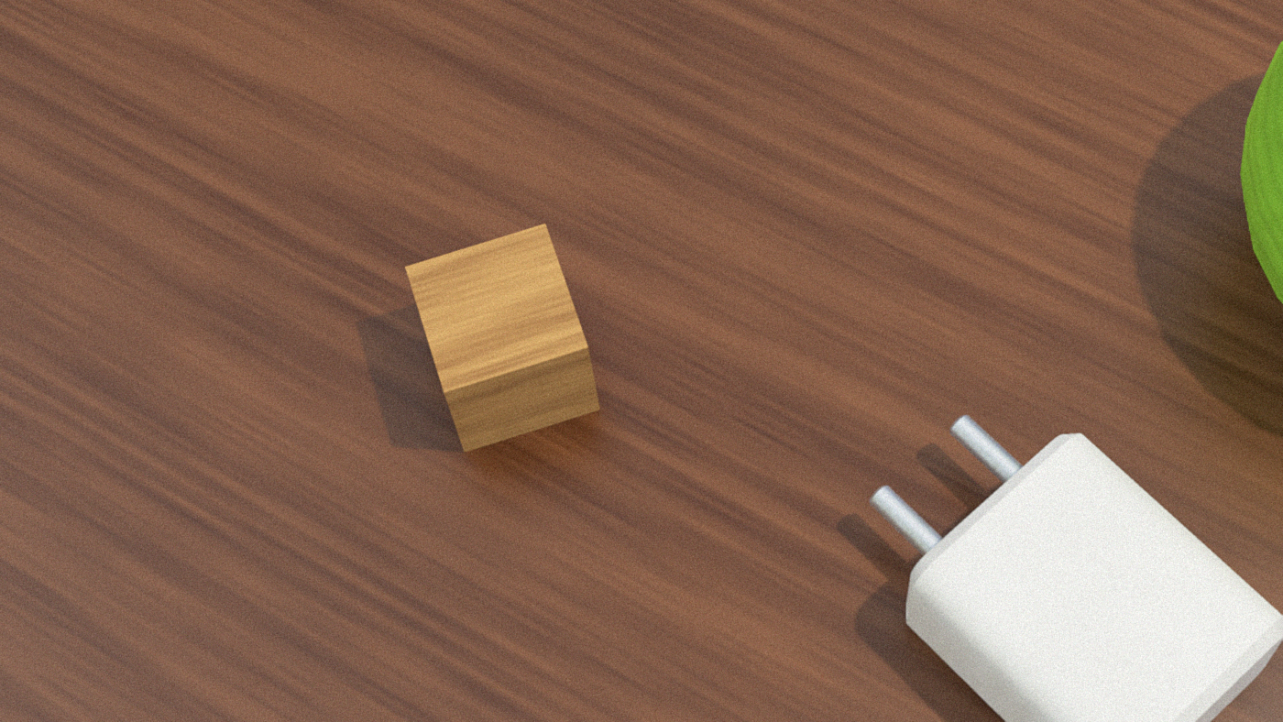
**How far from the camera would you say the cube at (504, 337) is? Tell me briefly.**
Close to 14.4 in.

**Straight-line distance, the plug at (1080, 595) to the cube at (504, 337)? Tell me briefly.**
4.1 in

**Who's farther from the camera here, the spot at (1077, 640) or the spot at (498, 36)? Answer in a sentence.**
That's the spot at (498, 36).

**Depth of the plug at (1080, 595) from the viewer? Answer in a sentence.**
Its depth is about 13.3 in.

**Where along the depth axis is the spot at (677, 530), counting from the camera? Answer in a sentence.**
The depth is 14.8 in.

